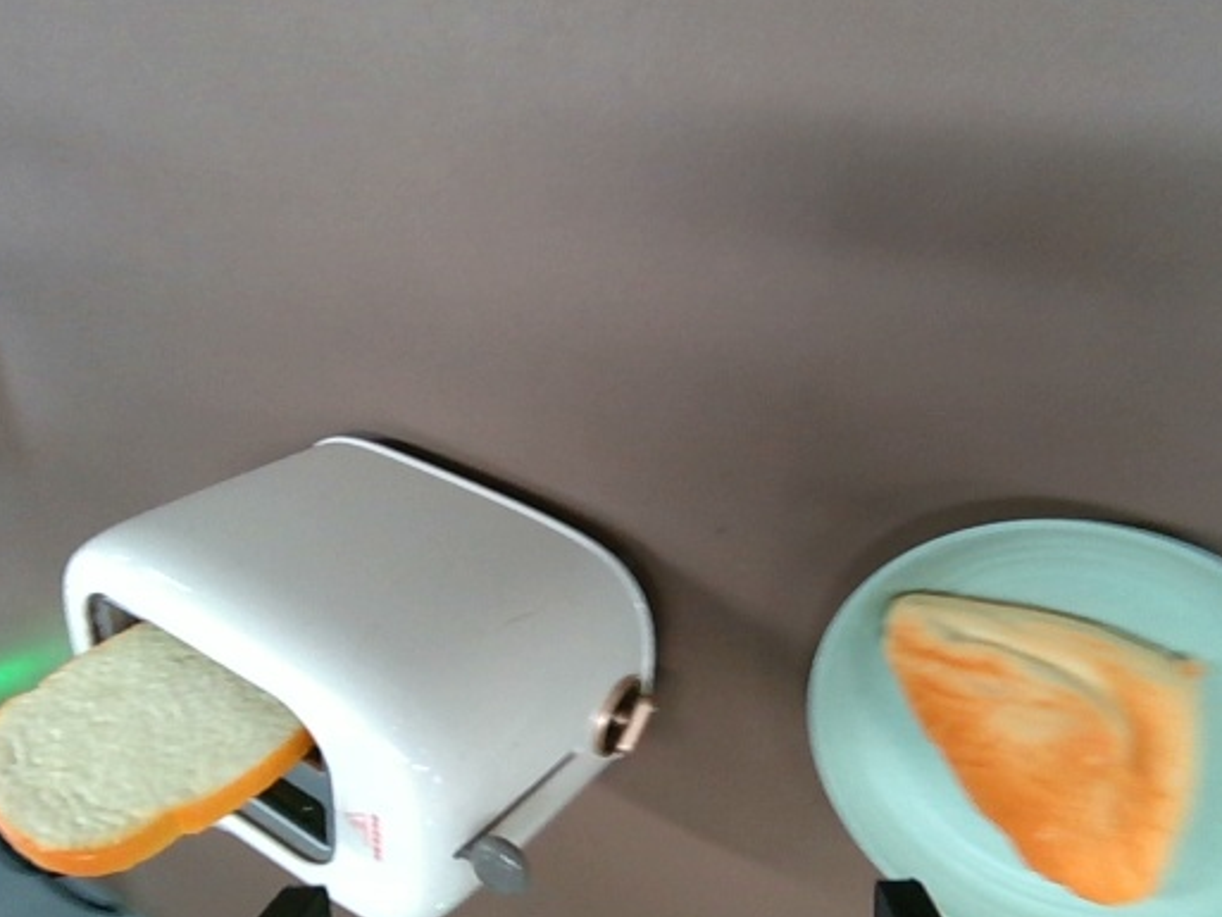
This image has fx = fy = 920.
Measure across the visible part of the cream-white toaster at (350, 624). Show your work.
True span ≈ 22.0 cm
Edges: (212, 486), (549, 823)
Apparent span = √((549 - 212)² + (823 - 486)²) = 477 px
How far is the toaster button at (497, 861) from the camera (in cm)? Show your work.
True span ≈ 2.4 cm
Edges: (476, 841), (522, 886)
Apparent span = √((522 - 476)² + (886 - 841)²) = 64 px
Distance from the camera = focal length · true span / apparent span = 920 · 2.4 / 64 = 34.5 cm
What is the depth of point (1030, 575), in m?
0.337
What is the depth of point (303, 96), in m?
0.433
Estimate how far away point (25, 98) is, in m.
0.542
